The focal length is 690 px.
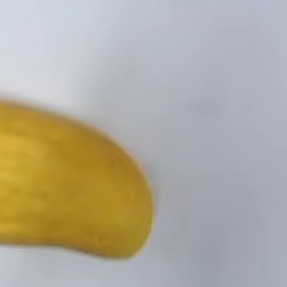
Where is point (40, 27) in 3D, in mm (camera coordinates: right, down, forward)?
(-46, -51, 305)

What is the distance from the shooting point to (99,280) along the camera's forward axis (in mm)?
326

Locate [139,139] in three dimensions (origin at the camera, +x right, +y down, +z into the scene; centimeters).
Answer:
(-0.2, -0.2, 31.6)

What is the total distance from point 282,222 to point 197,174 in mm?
46

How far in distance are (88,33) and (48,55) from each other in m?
0.020

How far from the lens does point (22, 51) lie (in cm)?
30.6

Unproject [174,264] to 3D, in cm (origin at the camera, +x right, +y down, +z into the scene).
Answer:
(1.4, 5.5, 32.8)

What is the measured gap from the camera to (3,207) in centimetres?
27.6

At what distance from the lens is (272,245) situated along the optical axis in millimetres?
330

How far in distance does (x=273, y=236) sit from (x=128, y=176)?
7.9cm

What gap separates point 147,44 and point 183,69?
2.0 cm

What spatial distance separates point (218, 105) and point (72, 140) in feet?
0.234

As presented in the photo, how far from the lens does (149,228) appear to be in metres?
0.317

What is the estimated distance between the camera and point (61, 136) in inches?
11.19

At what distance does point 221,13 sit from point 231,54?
0.019m

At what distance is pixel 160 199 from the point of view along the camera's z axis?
32.1 cm

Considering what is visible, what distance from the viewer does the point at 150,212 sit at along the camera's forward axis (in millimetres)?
314

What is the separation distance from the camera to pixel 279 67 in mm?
315
